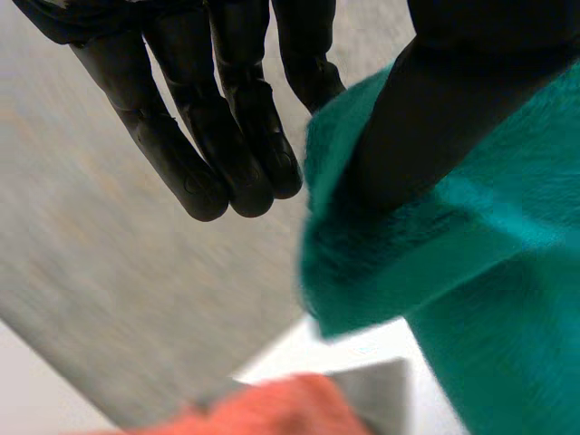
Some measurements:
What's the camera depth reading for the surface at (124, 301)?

64.8 centimeters

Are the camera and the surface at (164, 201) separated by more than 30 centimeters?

Yes

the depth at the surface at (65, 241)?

60.6 centimeters

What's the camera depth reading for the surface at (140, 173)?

61.6 centimeters

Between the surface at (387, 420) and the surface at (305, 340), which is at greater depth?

The surface at (305, 340)

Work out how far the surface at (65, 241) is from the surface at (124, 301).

14.5 centimeters

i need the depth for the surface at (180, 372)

69.8 centimeters

